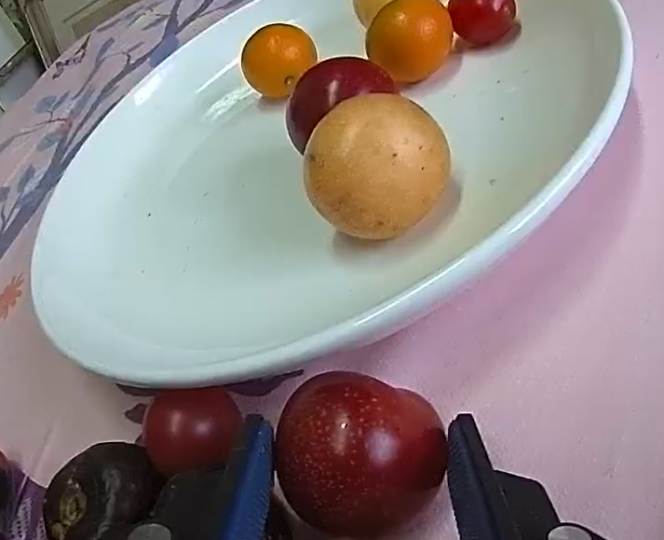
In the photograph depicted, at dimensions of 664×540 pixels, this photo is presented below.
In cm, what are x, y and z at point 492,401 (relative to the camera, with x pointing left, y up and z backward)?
(-4.0, -3.3, -13.8)

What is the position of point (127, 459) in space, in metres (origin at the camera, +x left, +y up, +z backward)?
(0.060, -0.054, -0.153)

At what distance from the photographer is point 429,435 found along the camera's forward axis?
117mm

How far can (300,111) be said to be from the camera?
0.195m

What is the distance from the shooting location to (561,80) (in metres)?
0.184

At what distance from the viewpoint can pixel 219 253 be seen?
8.46 inches

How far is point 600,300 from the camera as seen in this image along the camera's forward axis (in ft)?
0.462

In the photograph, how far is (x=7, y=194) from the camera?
400 mm

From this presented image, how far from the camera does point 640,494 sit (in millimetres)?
106

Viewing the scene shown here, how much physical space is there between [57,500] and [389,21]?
0.692 ft

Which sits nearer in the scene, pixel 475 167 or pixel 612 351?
pixel 612 351

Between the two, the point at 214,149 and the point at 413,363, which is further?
the point at 214,149

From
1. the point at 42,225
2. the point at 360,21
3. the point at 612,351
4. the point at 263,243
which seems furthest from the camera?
the point at 360,21

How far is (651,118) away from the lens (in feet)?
0.561

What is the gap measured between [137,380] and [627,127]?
0.174m

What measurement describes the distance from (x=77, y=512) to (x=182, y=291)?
0.091 m

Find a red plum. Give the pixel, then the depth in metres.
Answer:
(359,451), 0.111 metres

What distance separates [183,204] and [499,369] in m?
0.161
